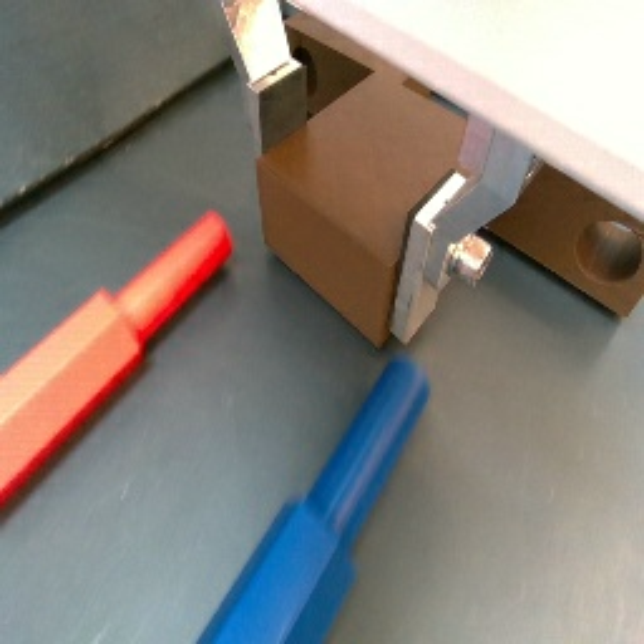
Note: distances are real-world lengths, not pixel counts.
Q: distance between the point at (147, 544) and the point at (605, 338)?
16.3 centimeters
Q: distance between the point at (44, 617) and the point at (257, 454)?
6.2 centimeters
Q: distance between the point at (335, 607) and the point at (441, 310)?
9.1 centimeters
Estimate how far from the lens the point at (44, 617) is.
10.0 centimeters
